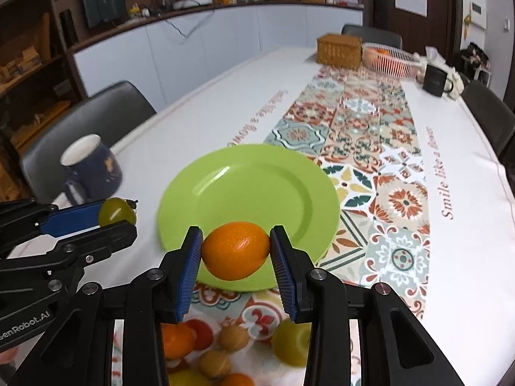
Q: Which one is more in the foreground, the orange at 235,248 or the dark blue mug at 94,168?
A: orange
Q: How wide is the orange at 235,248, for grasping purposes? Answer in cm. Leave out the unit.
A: 3.7
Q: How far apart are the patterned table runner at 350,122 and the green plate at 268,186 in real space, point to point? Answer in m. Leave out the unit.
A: 0.247
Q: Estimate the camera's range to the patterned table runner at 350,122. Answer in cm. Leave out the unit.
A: 40.2
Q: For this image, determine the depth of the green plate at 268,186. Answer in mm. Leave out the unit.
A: 296
